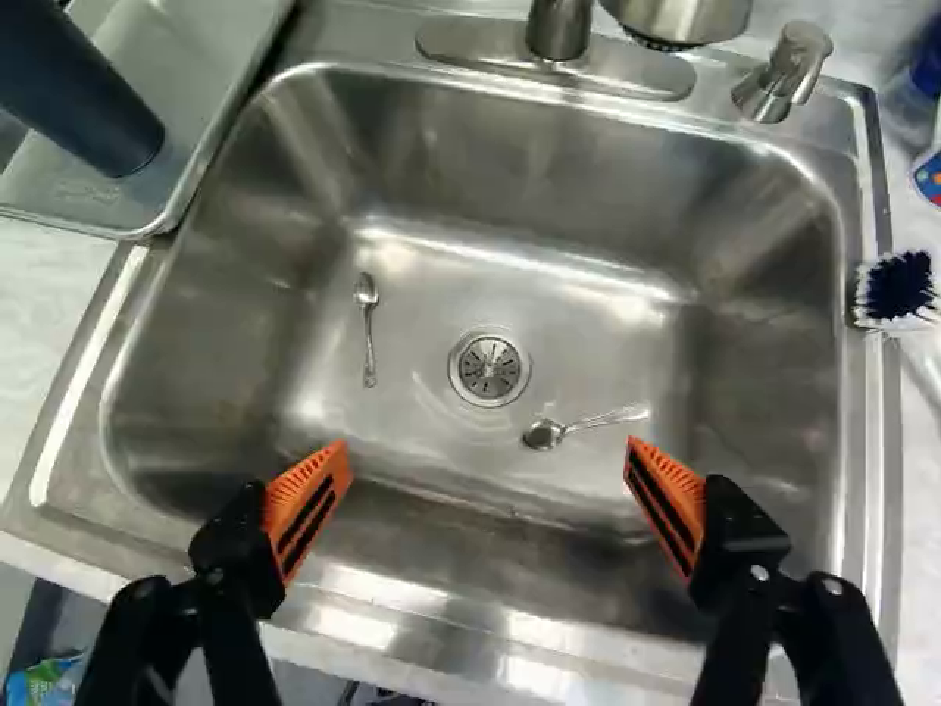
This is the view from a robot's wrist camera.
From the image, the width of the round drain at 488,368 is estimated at 109 mm.
